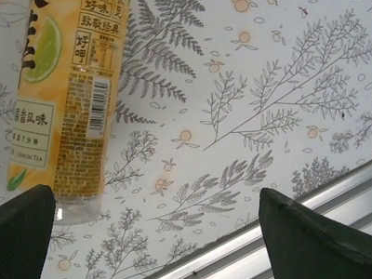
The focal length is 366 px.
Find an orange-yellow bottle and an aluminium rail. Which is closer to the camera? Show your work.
Orange-yellow bottle: pixel (73, 63), depth ≈ 20.5 cm
Aluminium rail: pixel (359, 204), depth ≈ 31.2 cm
Comparison: 20.5 < 31.2
Closer to the camera: orange-yellow bottle
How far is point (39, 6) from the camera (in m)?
0.207
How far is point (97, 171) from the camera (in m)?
0.225
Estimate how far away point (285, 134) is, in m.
0.295
